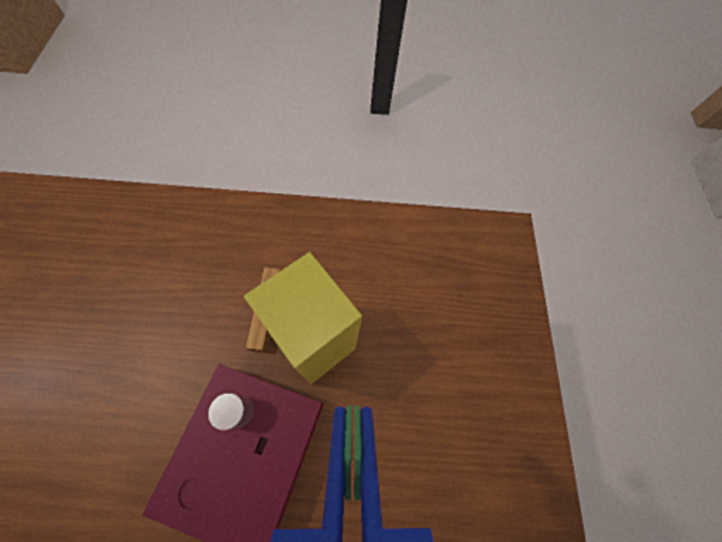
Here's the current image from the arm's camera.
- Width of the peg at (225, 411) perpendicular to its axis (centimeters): 3.4
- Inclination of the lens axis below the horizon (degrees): 67
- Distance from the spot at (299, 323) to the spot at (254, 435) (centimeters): 16.6
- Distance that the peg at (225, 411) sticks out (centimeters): 4.7
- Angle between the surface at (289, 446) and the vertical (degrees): 90
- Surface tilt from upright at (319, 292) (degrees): 90
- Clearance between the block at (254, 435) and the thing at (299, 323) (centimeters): 1.7
